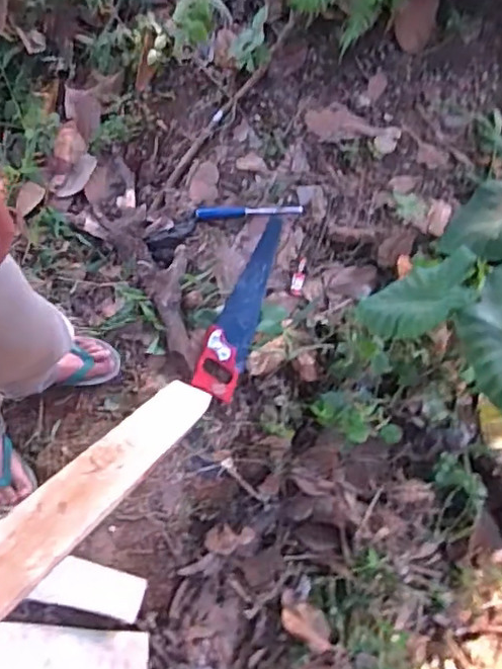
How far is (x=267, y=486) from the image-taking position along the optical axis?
132.4 cm

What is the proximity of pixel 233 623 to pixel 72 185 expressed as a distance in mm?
1019

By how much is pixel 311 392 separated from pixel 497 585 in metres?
0.57

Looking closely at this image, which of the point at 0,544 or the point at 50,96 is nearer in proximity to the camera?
the point at 0,544

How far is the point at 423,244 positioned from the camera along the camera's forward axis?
134.7cm

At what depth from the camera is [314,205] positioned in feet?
4.45

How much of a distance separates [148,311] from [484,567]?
0.90 m

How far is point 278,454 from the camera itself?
1325 millimetres

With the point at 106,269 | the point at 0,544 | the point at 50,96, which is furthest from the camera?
the point at 50,96

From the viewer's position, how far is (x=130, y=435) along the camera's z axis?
39.19 inches

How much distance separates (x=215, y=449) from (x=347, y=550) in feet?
1.11

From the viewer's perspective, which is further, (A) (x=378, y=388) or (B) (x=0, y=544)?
(A) (x=378, y=388)

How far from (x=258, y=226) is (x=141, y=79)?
1.538ft

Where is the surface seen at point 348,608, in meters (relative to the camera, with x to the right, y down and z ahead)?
(0.184, 0.548, 1.317)

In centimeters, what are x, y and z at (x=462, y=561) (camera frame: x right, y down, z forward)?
(43.9, 48.2, 143.5)

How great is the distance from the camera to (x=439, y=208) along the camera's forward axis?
1356mm

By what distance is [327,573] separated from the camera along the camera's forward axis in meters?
1.34

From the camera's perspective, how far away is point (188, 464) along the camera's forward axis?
1250 millimetres

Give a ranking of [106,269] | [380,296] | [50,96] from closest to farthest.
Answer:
[380,296], [106,269], [50,96]

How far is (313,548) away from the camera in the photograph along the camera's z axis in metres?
1.35

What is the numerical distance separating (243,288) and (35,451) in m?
0.54

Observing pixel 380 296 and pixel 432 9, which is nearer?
pixel 380 296

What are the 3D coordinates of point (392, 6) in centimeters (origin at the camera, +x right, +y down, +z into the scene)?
(28.2, -67.9, 129.3)
